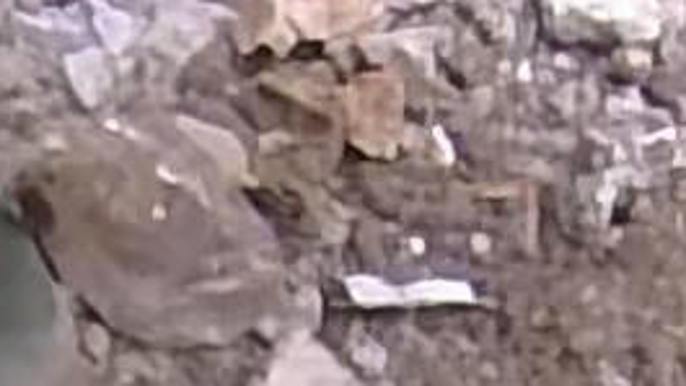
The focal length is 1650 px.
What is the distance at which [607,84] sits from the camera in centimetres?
70.1

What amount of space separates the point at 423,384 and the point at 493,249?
6.2 centimetres

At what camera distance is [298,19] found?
2.252 feet

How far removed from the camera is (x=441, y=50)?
2.222 ft

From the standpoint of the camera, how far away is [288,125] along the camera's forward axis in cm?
64.9

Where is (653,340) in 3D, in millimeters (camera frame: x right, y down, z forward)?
(114, 54, 620)

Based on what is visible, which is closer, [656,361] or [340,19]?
[656,361]

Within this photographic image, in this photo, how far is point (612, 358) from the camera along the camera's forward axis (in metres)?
0.611

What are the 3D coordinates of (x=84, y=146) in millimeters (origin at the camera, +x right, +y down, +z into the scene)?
(-106, -19, 666)

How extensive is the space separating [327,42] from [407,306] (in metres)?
0.129

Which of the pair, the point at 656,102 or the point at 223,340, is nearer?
the point at 223,340

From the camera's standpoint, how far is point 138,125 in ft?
1.961

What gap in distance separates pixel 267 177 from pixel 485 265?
89 mm

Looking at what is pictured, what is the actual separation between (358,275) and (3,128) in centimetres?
15.9

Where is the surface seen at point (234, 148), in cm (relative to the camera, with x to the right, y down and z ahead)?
(-4.3, -1.7, 64.4)

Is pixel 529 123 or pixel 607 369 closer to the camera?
pixel 607 369

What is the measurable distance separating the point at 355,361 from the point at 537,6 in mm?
197

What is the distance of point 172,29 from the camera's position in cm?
70.0

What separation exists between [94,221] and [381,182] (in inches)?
4.47

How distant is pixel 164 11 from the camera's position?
2.318 feet

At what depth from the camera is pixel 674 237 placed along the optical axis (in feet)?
2.072
